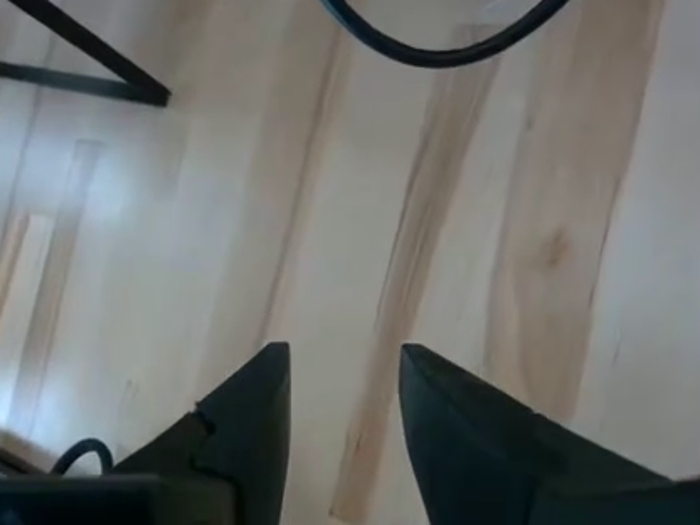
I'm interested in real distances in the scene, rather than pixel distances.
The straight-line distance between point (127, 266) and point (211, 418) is 266 mm.
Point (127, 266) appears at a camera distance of 310 mm.
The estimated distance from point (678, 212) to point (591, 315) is 52 mm.
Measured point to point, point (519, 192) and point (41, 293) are 287 mm apart.
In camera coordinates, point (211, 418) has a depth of 70 mm.
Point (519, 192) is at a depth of 247 mm.
